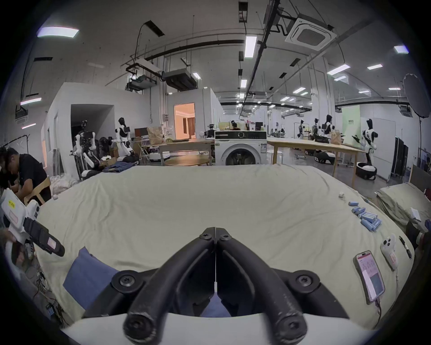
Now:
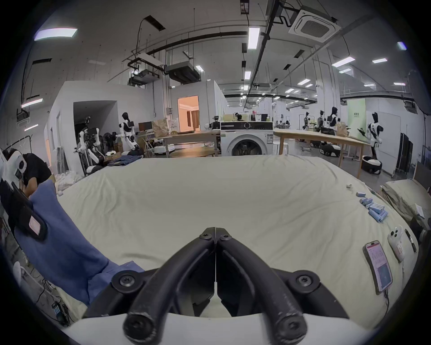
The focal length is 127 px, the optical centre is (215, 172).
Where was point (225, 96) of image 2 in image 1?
[221, 103]
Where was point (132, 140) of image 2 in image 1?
[127, 146]
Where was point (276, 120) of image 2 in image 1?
[271, 128]
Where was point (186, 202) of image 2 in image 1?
[179, 212]
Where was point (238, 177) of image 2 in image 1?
[231, 187]
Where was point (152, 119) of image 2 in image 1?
[149, 125]
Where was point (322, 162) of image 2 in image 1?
[315, 172]
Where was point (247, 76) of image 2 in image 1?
[244, 84]
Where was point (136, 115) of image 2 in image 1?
[132, 121]
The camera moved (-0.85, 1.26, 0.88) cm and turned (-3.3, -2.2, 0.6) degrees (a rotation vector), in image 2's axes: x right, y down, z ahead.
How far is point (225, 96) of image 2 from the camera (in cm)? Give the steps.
In image 1: (221, 103)
Lens distortion: too large to triangulate
Depth: about 698.0 cm
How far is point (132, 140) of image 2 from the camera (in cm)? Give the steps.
In image 1: (127, 146)
Lens distortion: too large to triangulate
Depth: about 329.5 cm
